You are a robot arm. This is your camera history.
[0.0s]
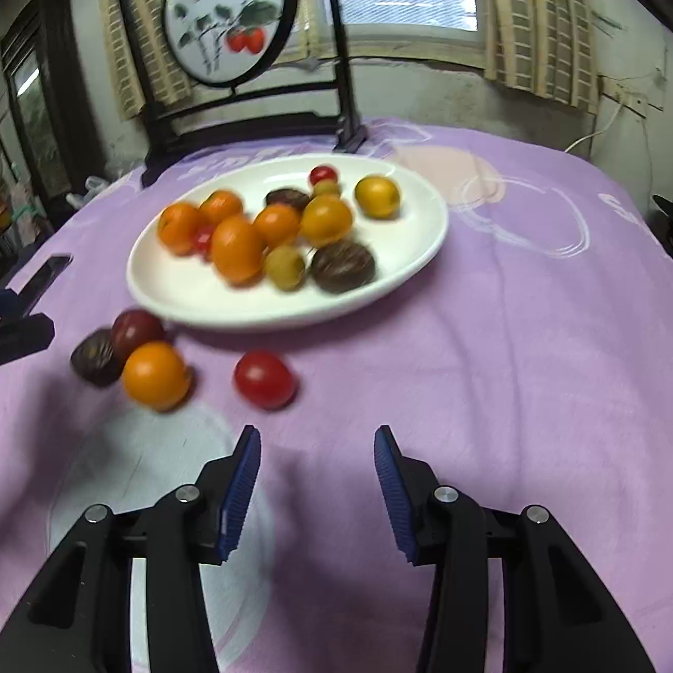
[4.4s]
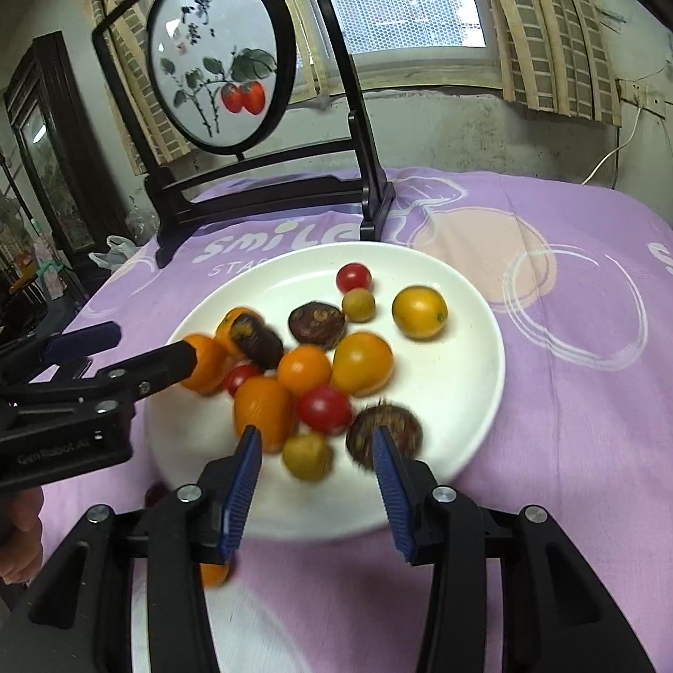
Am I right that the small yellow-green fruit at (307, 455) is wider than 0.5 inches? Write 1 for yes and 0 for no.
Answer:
1
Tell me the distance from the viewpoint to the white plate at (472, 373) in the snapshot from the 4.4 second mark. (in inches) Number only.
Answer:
7.2
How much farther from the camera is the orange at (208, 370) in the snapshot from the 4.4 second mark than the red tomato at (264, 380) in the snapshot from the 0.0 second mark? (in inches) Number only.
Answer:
2.7
